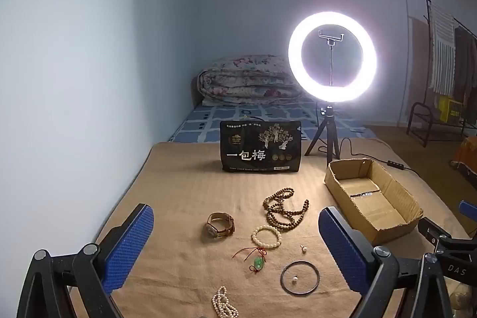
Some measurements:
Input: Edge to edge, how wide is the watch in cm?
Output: 5.9 centimeters wide.
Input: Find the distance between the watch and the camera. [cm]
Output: Estimated at 41.8 centimeters.
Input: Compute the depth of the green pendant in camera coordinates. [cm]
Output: 33.3 centimeters.
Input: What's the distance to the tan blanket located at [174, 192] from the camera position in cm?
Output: Its depth is about 52.2 centimeters.
